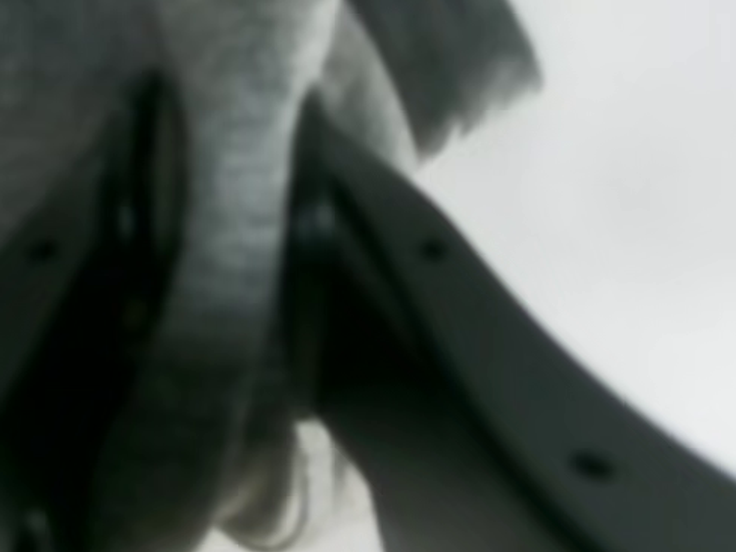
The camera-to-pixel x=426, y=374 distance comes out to 2.9 in.
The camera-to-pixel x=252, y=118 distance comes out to 3.7 in.
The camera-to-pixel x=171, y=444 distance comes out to 3.7 in.
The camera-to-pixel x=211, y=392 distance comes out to 3.7 in.
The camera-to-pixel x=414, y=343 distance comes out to 3.0 in.
